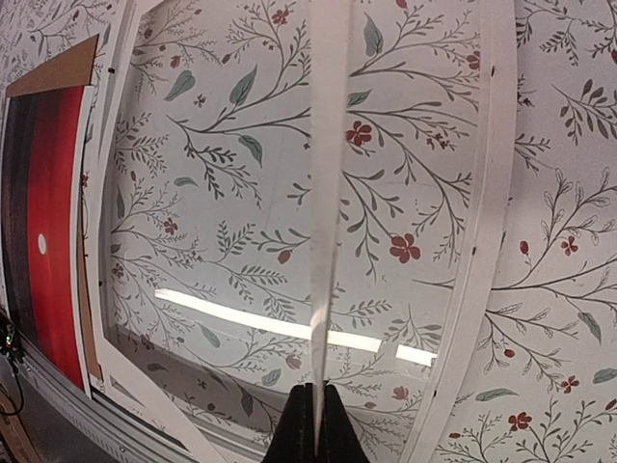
Of pixel <381, 282> and pixel <37, 115>, the one with the larger depth is pixel <37, 115>.
A straight line from pixel <164, 133> to pixel <381, 282> would be 20.2 centimeters long.
Pixel <388, 366> appears at a camera distance of 20.7 centimeters.
Between pixel <95, 357> and pixel <164, 133>, the one lying at greater depth is pixel <95, 357>.
